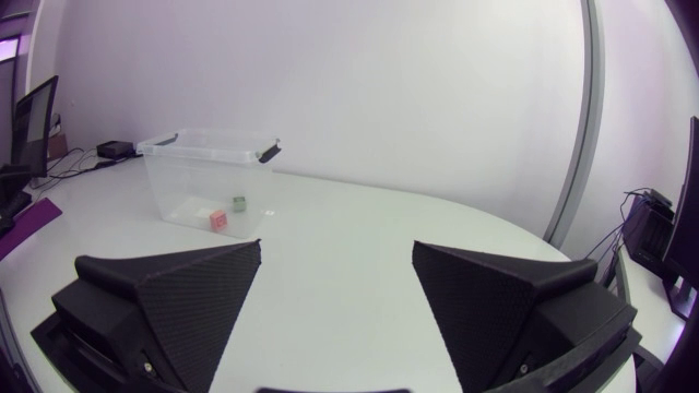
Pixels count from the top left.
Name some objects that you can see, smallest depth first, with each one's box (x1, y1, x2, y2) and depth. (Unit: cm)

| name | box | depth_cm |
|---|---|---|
| clear plastic bin | [137, 129, 280, 238] | 39.8 |
| green cube | [233, 196, 247, 213] | 41.7 |
| red cube | [210, 210, 227, 231] | 43.6 |

